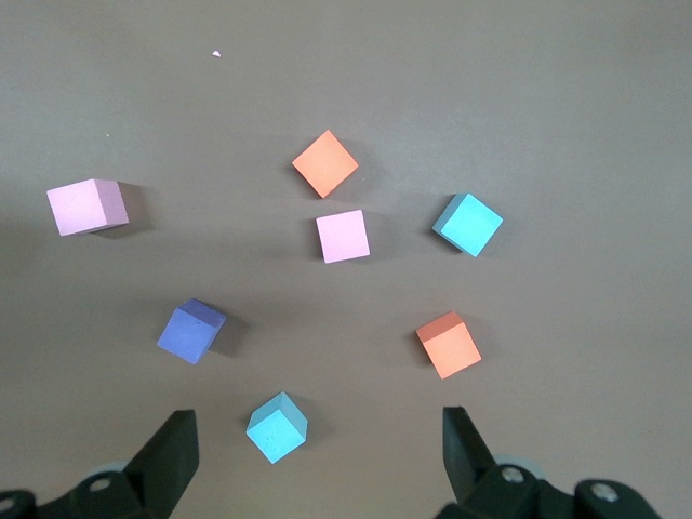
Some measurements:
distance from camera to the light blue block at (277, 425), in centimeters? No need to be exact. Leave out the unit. 58
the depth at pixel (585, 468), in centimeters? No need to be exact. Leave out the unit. 66
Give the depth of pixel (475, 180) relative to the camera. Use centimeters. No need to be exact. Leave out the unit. 59
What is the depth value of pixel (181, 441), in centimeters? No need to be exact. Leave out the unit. 13
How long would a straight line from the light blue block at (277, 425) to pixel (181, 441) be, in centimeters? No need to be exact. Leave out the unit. 47
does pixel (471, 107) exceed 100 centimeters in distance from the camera no
